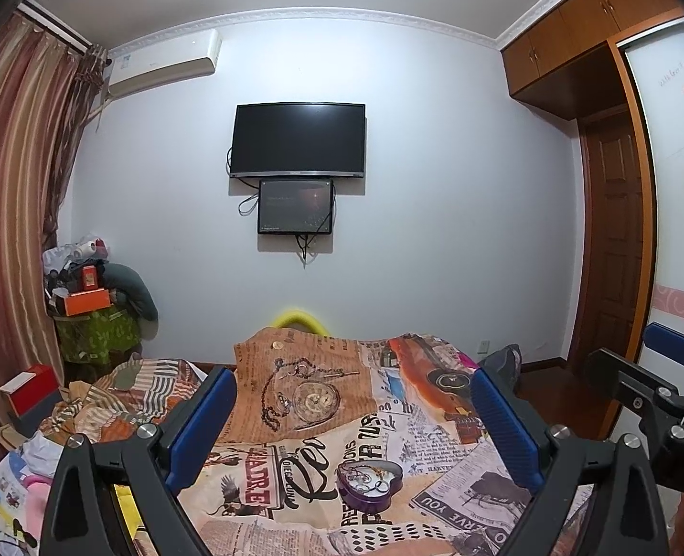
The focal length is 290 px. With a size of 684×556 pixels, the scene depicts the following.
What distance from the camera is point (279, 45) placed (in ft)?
4.568

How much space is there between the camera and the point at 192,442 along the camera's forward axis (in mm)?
78

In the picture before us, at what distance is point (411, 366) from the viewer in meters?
0.924

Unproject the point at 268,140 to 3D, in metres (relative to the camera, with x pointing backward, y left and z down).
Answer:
(-1.428, 0.400, -0.744)

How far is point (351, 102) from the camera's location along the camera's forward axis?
1.497 meters

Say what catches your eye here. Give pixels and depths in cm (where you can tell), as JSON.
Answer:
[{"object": "cluttered stand", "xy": [95, 309]}, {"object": "wooden door", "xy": [615, 275]}, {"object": "red box", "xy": [28, 390]}, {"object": "printed cloth", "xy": [448, 466], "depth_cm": 40.3}, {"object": "purple heart-shaped tin", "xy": [370, 485], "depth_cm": 35.2}]

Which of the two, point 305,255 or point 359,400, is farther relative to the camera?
point 305,255

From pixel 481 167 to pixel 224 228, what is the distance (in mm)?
1594

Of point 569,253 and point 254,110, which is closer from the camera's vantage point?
point 254,110

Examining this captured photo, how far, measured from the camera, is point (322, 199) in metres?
1.501

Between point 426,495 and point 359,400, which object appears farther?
point 359,400

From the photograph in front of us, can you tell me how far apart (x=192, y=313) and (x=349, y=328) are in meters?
0.947

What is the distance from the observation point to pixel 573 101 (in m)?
1.260

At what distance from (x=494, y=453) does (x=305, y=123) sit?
1.619 m

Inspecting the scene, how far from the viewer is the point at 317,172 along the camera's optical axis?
1.482m

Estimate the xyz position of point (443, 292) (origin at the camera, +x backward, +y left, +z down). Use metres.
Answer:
(-1.708, -0.619, 0.083)

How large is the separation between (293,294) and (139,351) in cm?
114.7

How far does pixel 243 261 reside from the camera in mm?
1579
